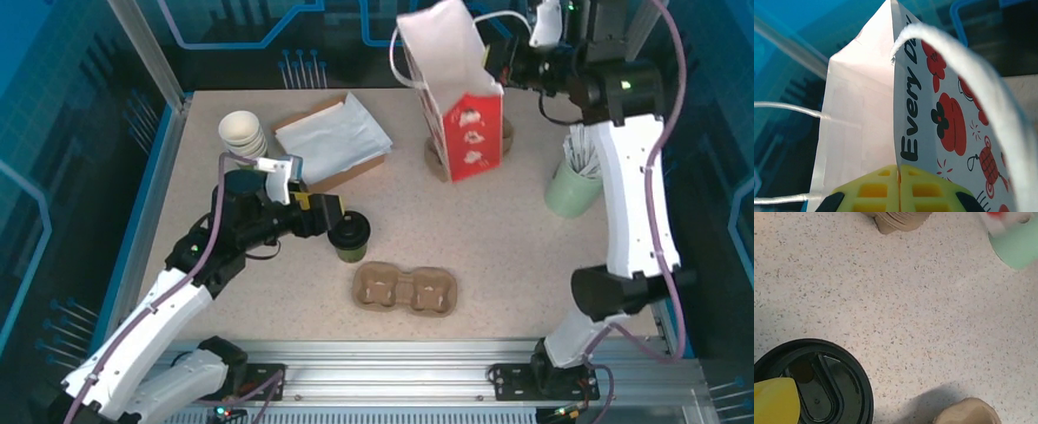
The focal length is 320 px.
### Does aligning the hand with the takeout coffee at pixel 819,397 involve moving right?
No

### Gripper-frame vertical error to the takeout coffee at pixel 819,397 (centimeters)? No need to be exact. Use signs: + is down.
+9

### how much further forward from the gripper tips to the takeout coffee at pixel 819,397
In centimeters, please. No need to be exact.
8

